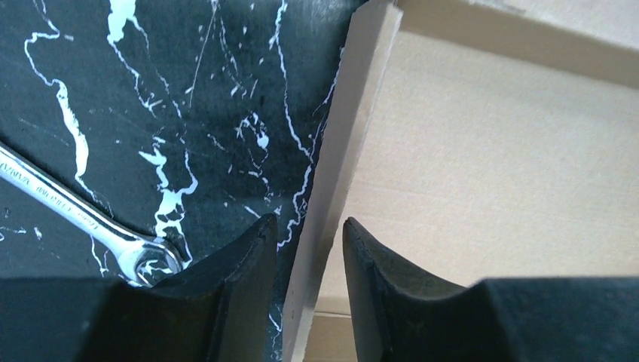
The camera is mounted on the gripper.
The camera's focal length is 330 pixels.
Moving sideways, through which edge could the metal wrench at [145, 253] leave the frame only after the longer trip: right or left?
Right

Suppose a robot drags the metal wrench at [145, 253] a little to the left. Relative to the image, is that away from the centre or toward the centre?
Away from the centre

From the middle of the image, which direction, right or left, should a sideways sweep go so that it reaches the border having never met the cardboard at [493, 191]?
Left

